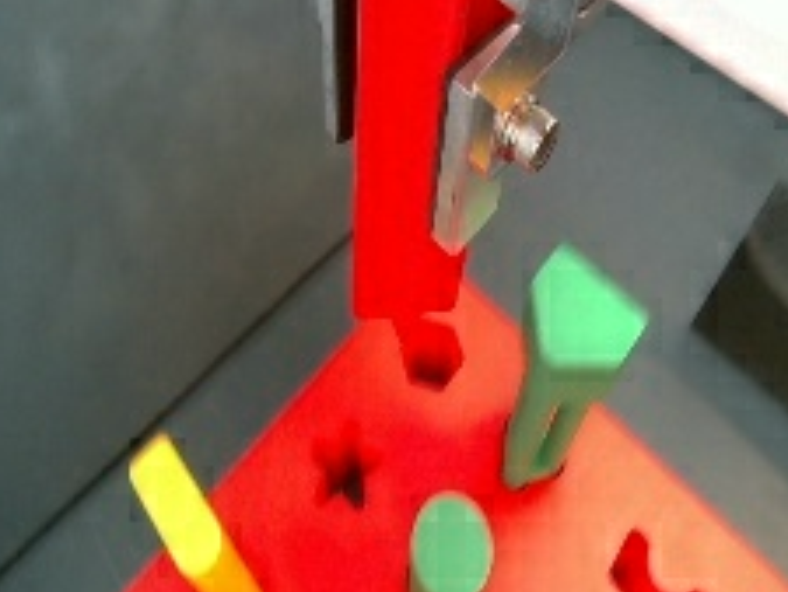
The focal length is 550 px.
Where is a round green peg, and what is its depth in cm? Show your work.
Position in the image: (453, 544)
Edge pixels: (411, 563), (492, 563)
Size in the image = 492 − 411 = 81 px
True size ≈ 3.2 cm
Distance = focal length × true size ÷ size in the image = 550 × 3.2 ÷ 81 = 21.7 cm
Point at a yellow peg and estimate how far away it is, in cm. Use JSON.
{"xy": [194, 537], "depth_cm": 17.5}
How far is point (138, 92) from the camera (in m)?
0.340
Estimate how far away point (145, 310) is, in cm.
34.8
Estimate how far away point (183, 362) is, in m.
0.361
